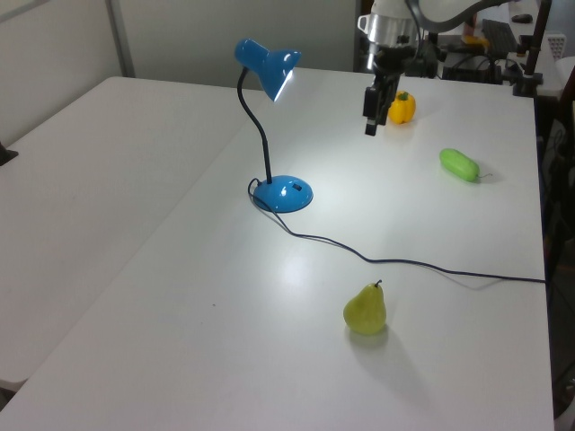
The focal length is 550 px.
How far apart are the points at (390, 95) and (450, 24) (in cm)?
24.1
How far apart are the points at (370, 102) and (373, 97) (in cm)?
1.5
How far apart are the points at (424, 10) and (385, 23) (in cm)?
12.2
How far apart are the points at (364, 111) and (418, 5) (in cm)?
23.3
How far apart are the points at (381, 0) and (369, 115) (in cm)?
20.2
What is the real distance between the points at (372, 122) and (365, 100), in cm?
5.7
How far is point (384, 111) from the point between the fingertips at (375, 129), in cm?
4.1
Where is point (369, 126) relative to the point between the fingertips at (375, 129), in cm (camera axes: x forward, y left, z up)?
-4.4, 1.8, 0.0
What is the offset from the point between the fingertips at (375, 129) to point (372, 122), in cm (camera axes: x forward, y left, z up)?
-5.0, 1.3, 0.6
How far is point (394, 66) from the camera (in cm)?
99.7
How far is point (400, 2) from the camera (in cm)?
93.2
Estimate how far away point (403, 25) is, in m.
0.951
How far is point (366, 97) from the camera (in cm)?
100.8
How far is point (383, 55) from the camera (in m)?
0.997
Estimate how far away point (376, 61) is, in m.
0.999
